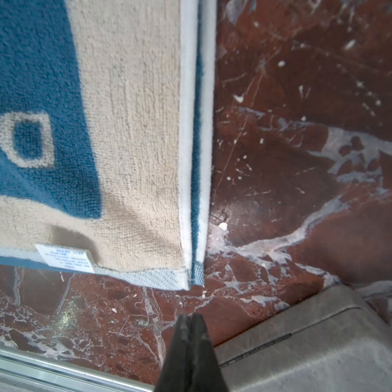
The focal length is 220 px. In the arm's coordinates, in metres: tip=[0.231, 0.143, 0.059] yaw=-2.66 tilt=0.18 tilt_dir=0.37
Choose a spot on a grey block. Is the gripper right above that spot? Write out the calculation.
Grey block: at (323, 339)
Spot straight below the gripper: (199, 249)
Gap right in the image ≈ 0.073 m
Gap up in the image ≈ -0.031 m
Image right, in the arm's axes = (cos(yaw), sin(yaw)) = (cos(-2.66), sin(-2.66)) = (-0.886, -0.463)
Image up, in the arm's axes = (-sin(yaw), cos(yaw)) = (0.463, -0.886)
Move = gap right × image right + gap up × image up = 0.073 × (-0.886, -0.463) + (-0.031) × (0.463, -0.886) = (-0.079, -0.006) m
Target = tip + move = (0.231, 0.143) + (-0.079, -0.006) = (0.152, 0.137) m
Distance to move = √((-0.079)² + (-0.006)²) = 0.079 m
Lined up (within 0.02 m)? 0.079 ≥ 0.02, so no
